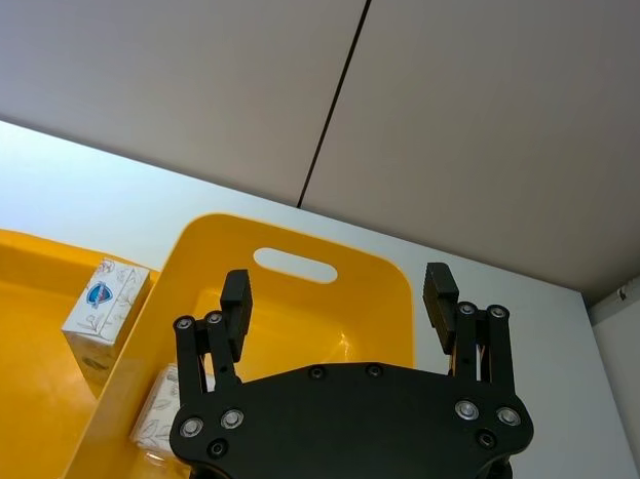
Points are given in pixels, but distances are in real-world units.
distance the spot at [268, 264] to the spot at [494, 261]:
34 cm
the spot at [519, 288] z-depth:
59 cm
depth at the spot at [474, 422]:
11 cm
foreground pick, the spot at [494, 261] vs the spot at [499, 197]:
the spot at [499, 197]
